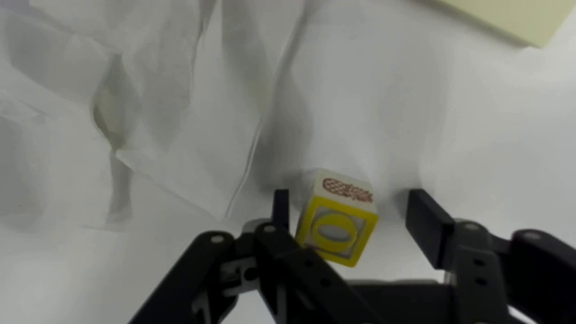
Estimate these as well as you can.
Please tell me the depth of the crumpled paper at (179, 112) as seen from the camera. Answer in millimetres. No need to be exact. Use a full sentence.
In camera coordinates, the crumpled paper at (179, 112) has a depth of 156 mm.
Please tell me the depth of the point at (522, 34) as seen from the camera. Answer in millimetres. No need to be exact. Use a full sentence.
In camera coordinates, the point at (522, 34) has a depth of 126 mm.
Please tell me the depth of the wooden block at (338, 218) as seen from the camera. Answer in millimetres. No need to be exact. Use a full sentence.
In camera coordinates, the wooden block at (338, 218) has a depth of 143 mm.
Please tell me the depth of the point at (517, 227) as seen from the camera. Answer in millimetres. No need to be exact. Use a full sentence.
In camera coordinates, the point at (517, 227) has a depth of 169 mm.
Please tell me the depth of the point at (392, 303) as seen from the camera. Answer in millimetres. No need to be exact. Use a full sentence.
In camera coordinates, the point at (392, 303) has a depth of 88 mm.
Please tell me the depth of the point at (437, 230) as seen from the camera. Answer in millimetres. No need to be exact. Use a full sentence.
In camera coordinates, the point at (437, 230) has a depth of 132 mm.
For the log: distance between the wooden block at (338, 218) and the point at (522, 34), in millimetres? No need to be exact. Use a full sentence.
The distance of the wooden block at (338, 218) from the point at (522, 34) is about 101 mm.
